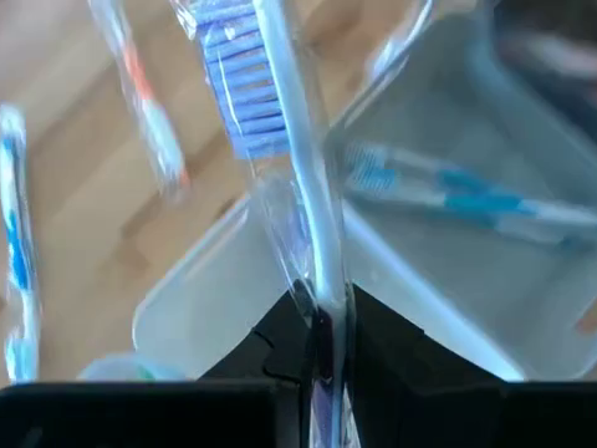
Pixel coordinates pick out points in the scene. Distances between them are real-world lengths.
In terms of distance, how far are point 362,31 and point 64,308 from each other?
31.2cm

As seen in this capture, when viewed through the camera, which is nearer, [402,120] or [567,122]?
[567,122]

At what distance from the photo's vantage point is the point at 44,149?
0.993 feet

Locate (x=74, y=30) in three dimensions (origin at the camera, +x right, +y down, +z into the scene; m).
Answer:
(-0.177, -0.152, 0.311)

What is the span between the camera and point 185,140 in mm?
308

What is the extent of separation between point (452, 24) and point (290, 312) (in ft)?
0.756

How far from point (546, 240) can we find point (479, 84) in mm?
122

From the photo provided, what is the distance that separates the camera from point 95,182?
302 mm

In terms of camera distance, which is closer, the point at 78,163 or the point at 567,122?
the point at 567,122

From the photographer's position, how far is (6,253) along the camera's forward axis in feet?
0.967

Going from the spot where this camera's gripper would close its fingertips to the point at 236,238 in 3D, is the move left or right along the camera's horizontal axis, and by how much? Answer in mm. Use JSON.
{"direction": "left", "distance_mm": 53}

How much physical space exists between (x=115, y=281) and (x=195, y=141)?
0.122 meters

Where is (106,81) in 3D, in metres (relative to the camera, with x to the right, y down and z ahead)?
(-0.150, -0.111, 0.309)

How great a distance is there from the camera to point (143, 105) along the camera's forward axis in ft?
1.004

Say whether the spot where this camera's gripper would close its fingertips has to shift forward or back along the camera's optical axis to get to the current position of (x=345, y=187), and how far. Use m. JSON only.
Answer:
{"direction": "forward", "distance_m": 0.142}

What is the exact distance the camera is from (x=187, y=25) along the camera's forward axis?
315 mm

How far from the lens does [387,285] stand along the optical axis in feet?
0.937

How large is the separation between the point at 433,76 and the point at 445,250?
0.127 metres

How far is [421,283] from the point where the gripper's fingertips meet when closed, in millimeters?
133

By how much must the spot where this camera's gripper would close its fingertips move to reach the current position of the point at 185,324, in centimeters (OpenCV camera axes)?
(-9.0, 5.3, 18.2)

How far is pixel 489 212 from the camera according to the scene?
0.269 m

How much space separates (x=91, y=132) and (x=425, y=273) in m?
0.275

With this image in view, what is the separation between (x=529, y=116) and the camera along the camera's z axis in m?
0.269

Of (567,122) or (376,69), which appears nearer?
(567,122)

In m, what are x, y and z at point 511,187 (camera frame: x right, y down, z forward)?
(0.161, -0.028, 0.307)
